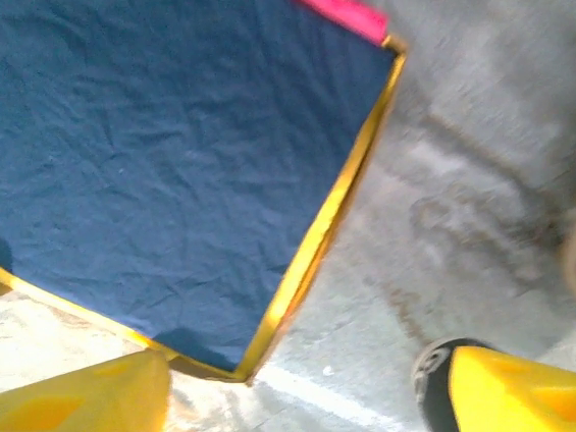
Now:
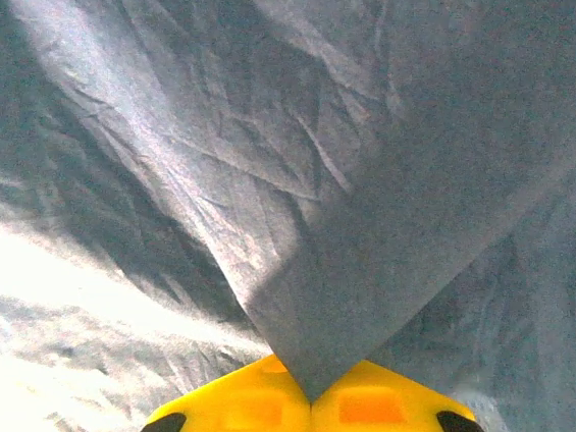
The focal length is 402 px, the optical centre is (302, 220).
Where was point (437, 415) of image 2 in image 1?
on the gripper
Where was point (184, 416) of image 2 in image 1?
on the gripper
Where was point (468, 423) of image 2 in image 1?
on the gripper
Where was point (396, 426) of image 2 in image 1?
on the gripper
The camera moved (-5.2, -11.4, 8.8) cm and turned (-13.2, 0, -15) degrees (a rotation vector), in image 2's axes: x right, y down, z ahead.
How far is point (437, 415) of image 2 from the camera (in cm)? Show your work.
In image 1: it moves with the camera, so can't triangulate
Estimated depth ≈ 6.1 cm
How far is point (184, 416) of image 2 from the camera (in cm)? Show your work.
In image 1: it moves with the camera, so can't triangulate
Estimated depth ≈ 6.2 cm
